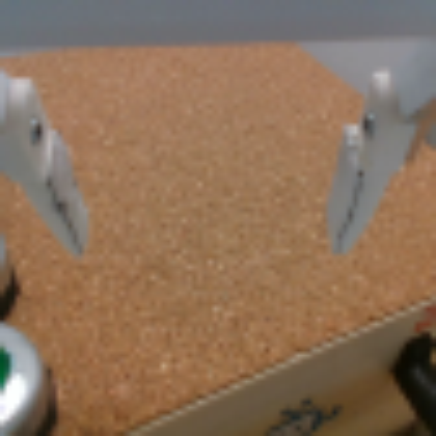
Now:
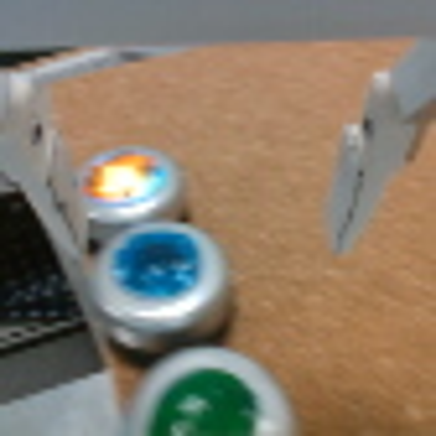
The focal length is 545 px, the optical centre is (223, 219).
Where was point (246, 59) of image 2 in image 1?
[64, 68]
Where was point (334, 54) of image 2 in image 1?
[147, 70]
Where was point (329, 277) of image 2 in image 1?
[114, 263]
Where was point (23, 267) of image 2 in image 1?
out of view
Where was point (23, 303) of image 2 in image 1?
out of view
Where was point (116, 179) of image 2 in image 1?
out of view
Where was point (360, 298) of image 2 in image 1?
[138, 280]
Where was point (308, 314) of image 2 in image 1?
[90, 295]
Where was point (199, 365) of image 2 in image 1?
out of view
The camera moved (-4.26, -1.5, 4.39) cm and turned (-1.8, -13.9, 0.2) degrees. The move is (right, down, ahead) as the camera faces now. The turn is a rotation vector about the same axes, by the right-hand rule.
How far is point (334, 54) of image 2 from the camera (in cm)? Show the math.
In image 1: (147, 70)
Lens distortion: small
Corrected for the turn = (147, 70) rotated by (1.8, 13.9, -0.2) degrees = (279, 52)
Shift in x = 279 − 334 = -55 px
Pixels from centre = 279 − 223 = 56 px
Depth = (focal length × move right − pixels from centre × move ahead) ÷ shift = (545 × (-4.26) − 56 × 4.39) ÷ (-55) = (-2321.7 − 245.84) ÷ (-55) = -2567.54 ÷ (-55) = 46.7 cm
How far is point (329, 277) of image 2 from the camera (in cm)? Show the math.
In image 1: (114, 263)
Lens distortion: small
Corrected for the turn = (114, 263) rotated by (1.8, 13.9, -0.2) degrees = (248, 245)
Shift in x = 248 − 329 = -81 px
Pixels from centre = 248 − 223 = 25 px
Depth = (focal length × move right − pixels from centre × move ahead) ÷ shift = (545 × (-4.26) − 25 × 4.39) ÷ (-81) = (-2321.7 − 109.75) ÷ (-81) = -2431.45 ÷ (-81) = 30.0 cm
